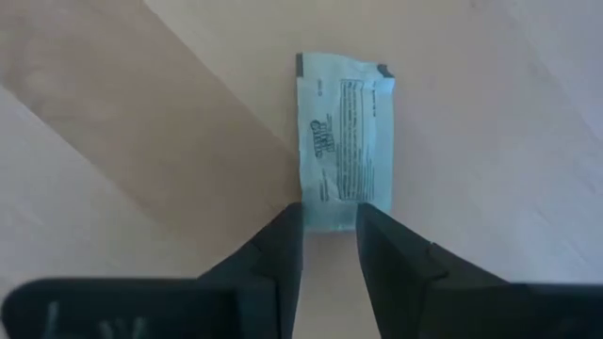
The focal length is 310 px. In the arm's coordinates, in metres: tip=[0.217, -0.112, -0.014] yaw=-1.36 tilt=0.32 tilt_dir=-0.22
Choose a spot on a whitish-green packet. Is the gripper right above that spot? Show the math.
Whitish-green packet: pixel (344, 141)
Going straight down, the gripper lands at: (330, 221)
Offset right in the picture: about 0.003 m
Offset up in the picture: about 0.029 m
Picture right, in the arm's axes = (cos(yaw), sin(yaw)) = (cos(-1.36), sin(-1.36)) = (0.209, -0.978)
Picture up, in the arm's axes = (-sin(yaw), cos(yaw)) = (0.978, 0.209)
Move = offset right * picture right + offset up * picture up = 0.003 * (0.209, -0.978) + 0.029 * (0.978, 0.209) = (0.029, 0.003) m
Goal = tip + move = (0.217, -0.112) + (0.029, 0.003) = (0.246, -0.109) m
Distance to move = sqrt(0.029^2 + 0.003^2) = 0.029 m
Lined up (within 0.02 m)? 0.029 >= 0.02, so no
